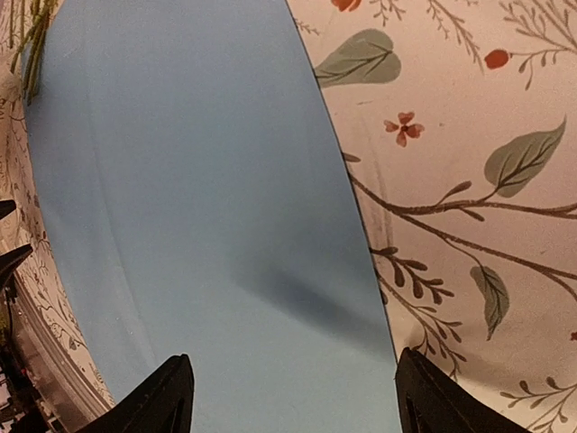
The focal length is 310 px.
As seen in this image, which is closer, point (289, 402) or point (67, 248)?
point (289, 402)

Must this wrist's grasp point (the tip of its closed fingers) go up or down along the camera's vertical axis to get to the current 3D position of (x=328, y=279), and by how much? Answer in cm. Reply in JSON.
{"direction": "up", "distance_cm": 2.9}

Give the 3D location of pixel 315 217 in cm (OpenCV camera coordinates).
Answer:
(0.9, 0.1, 10.5)

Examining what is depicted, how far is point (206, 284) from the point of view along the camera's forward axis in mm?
135

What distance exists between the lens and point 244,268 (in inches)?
4.85

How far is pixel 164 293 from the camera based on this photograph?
0.495 feet

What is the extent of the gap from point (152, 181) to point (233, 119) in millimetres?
56

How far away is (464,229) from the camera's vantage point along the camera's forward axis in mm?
84

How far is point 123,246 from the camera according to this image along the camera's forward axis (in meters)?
0.161

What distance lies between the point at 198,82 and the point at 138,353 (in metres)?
0.177

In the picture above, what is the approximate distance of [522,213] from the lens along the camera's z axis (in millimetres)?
75

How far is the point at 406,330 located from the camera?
98 mm

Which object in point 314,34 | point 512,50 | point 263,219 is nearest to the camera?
point 512,50

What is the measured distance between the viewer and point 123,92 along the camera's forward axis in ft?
0.460

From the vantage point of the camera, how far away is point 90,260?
18.7 centimetres

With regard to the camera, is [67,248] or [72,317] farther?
[72,317]

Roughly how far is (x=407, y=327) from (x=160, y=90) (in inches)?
5.66

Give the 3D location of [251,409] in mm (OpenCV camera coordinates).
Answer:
(-20, 104, 141)

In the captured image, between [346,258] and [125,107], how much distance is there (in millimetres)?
134

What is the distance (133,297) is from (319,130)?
148mm

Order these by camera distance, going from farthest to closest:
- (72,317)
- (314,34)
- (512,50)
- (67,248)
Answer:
(72,317) > (67,248) > (314,34) > (512,50)

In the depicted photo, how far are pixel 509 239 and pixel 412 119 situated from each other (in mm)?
48

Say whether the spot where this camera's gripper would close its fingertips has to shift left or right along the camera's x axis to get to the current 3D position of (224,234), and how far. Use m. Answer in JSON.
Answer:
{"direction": "left", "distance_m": 0.028}

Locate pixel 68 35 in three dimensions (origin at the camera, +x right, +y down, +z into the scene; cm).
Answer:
(-17.1, -13.8, 16.5)

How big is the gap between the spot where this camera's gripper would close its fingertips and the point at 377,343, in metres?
0.033

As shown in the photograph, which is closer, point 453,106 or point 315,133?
point 453,106

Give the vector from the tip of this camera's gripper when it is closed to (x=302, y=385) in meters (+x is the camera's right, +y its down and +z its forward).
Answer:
(0.004, 0.023, 0.029)
